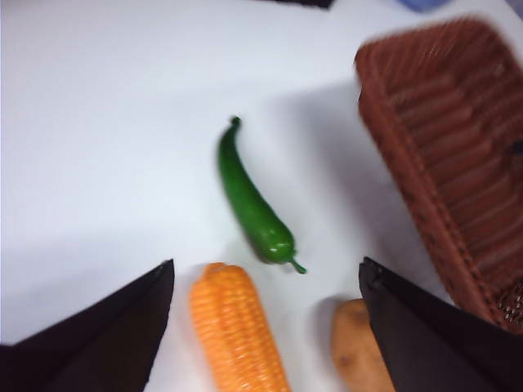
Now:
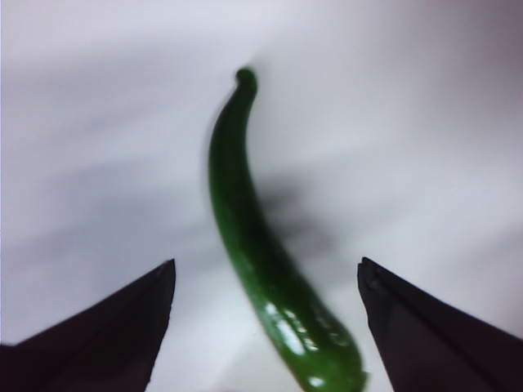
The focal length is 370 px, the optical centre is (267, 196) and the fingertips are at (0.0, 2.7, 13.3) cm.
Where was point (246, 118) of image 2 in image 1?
[235, 137]
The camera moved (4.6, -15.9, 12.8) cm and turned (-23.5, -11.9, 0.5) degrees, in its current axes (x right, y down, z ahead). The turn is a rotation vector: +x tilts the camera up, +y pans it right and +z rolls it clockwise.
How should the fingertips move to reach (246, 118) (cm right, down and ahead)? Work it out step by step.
In image 1: (235, 137)
Lens distortion: small
Corrected for the turn = (235, 137) rotated by (23.5, 11.9, -0.5) degrees = (313, -41)
Shift in y = -41 - 118 = -159 px
Pixels from centre = -41 - 196 = -237 px
Depth = (focal length * move down - pixels from centre * move ahead) / shift = (370 * (-15.9) - (-237) * 12.8) / (-159) = (-5883 - (-3033.6)) / (-159) = -2849.4 / (-159) = 17.9 cm
Right of the camera = (x - centre x) * depth / focal length = (246 - 267) * 17.9 / 370 = -1.0 cm
Down from the camera = (y - centre y) * depth / focal length = (118 - 196) * 17.9 / 370 = -3.8 cm
Offset = (right, down, depth) - fingertips = (-1.0, -3.8, 17.9) - (0.0, 2.7, 13.3) = (-1.0, -6.5, 4.6) cm
Between the fingers? no
